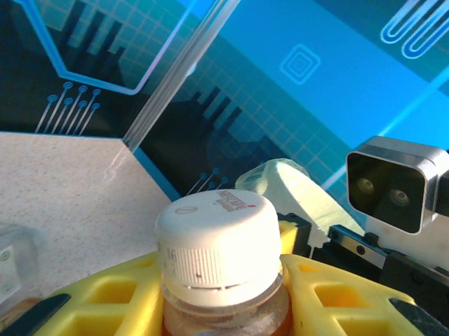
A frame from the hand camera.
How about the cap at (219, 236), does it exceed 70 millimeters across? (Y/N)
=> N
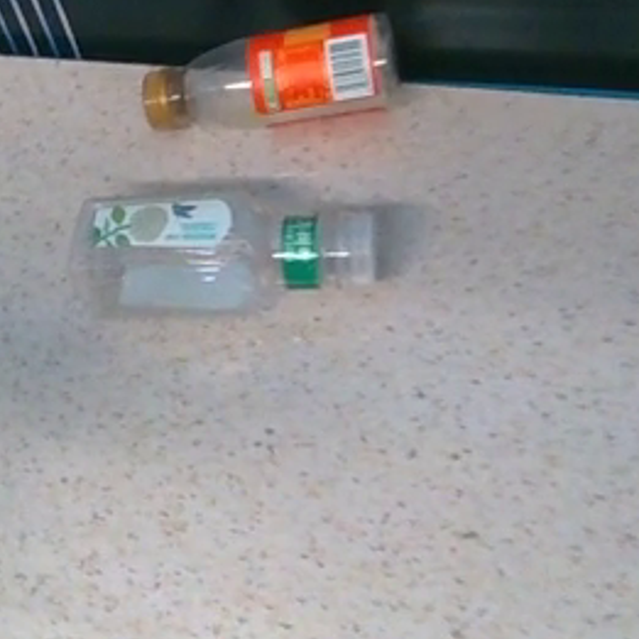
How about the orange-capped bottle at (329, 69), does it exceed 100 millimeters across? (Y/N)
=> N
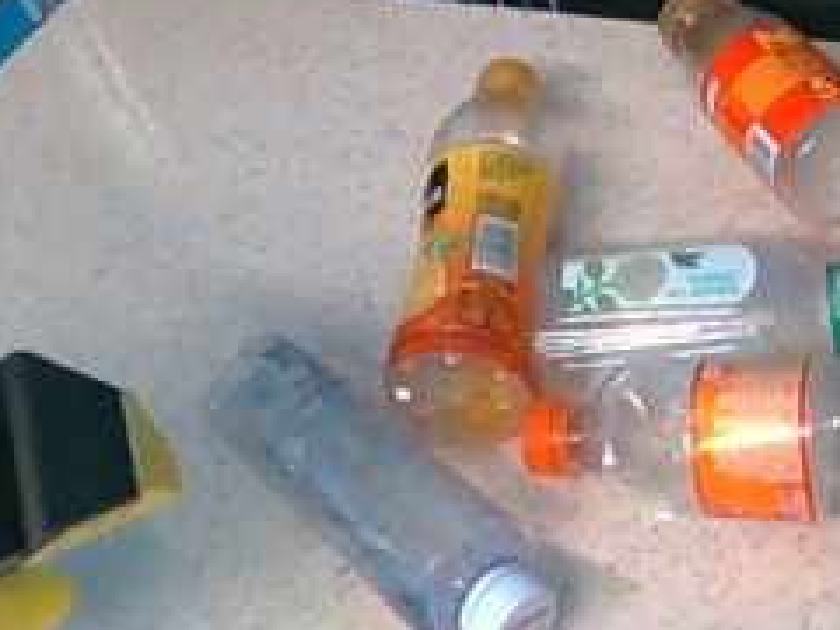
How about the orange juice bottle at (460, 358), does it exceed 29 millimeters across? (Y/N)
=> Y
